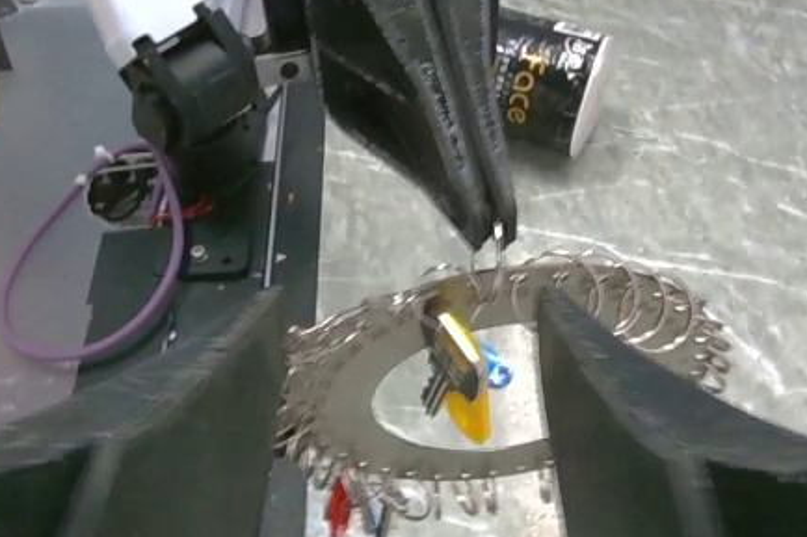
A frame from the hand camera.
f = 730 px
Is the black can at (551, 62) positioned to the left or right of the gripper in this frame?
right
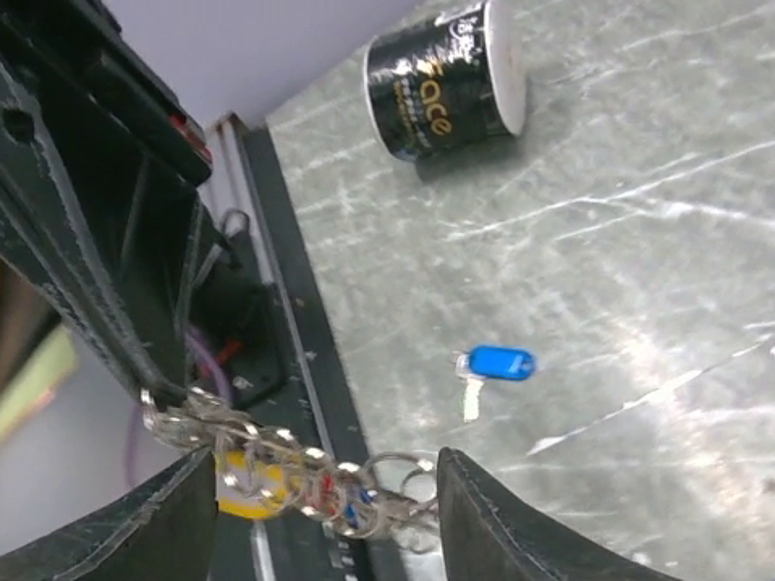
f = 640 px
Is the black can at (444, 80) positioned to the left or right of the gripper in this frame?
right
